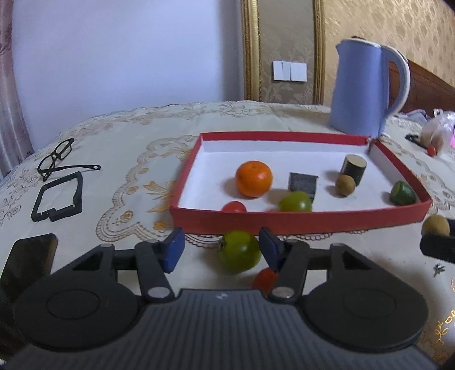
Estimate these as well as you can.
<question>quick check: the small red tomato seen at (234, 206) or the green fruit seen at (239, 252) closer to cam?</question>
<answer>the green fruit</answer>
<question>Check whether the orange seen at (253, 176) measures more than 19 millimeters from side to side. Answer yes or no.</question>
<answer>yes</answer>
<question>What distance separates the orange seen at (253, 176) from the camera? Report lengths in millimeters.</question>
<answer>around 232 millimeters</answer>
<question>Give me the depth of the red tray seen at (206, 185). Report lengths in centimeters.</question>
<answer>around 27.3 centimeters</answer>
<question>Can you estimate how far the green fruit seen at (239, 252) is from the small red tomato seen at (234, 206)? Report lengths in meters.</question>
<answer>around 0.064 meters</answer>
